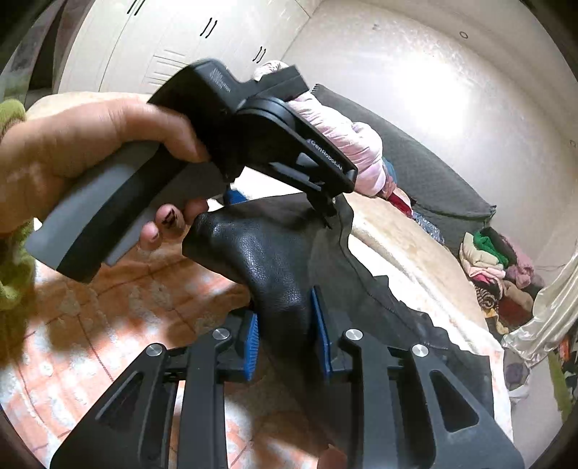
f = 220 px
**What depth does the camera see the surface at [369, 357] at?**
About 6 cm.

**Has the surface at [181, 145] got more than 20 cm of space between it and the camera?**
No.

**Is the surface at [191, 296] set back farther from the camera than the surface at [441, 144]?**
No.

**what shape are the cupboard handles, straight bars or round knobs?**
They're thin, straight bars.

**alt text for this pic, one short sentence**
Wide-angle view of a hand-held gripper holding up a dark cloth over a bed, with another hand gripping a black and grey handle.

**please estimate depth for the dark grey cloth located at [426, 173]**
About 164 cm.

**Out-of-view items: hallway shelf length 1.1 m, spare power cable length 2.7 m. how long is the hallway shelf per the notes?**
The hallway shelf is 1.1 m long.

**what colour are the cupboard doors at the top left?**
The cupboard doors are white.

